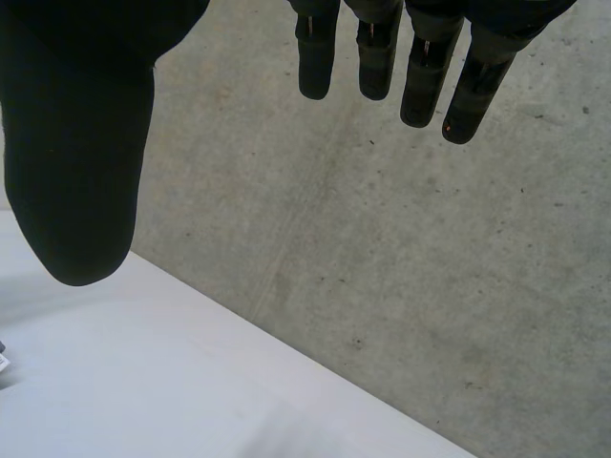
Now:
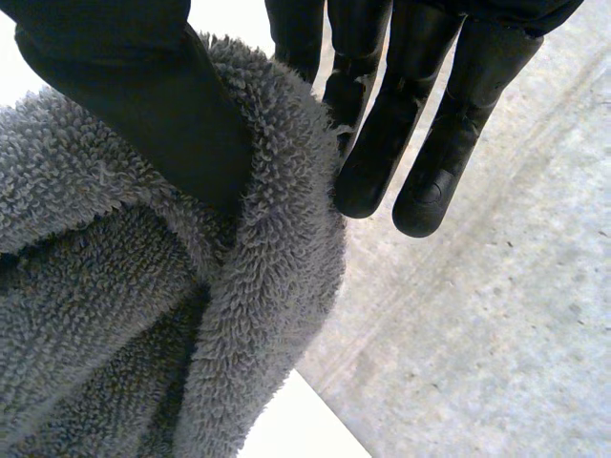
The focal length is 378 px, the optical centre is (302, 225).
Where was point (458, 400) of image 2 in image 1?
[363, 286]
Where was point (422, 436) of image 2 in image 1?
[342, 325]
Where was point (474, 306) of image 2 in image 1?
[357, 204]
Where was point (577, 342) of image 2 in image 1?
[438, 207]
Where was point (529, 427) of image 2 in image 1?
[418, 288]
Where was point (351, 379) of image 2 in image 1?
[275, 299]
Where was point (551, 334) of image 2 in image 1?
[418, 208]
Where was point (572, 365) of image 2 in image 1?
[438, 228]
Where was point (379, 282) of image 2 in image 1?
[275, 209]
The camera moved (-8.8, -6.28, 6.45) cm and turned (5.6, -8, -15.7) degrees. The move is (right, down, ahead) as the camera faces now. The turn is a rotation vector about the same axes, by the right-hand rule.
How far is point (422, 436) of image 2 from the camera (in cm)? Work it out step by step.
Match in image 1: (342, 325)
Lens distortion: small
Corrected for the turn = (342, 325) rotated by (-5.6, 8, 15.7) degrees = (362, 383)
Disparity in x = 362 − 422 = -60 px
Pixels from centre = 362 − 302 = 60 px
Depth = (focal length × move right − pixels from centre × move ahead) ÷ disparity = (378 × (-8.8) − 60 × 6.45) ÷ (-60) = (-3326.4 − 387) ÷ (-60) = -3713.4 ÷ (-60) = 61.9 cm
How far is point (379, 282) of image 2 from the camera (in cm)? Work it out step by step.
Match in image 1: (275, 209)
Lens distortion: small
Corrected for the turn = (275, 209) rotated by (-5.6, 8, 15.7) degrees = (328, 246)
Disparity in x = 328 − 379 = -51 px
Pixels from centre = 328 − 302 = 26 px
Depth = (focal length × move right − pixels from centre × move ahead) ÷ disparity = (378 × (-8.8) − 26 × 6.45) ÷ (-51) = (-3326.4 − 167.7) ÷ (-51) = -3494.1 ÷ (-51) = 68.5 cm
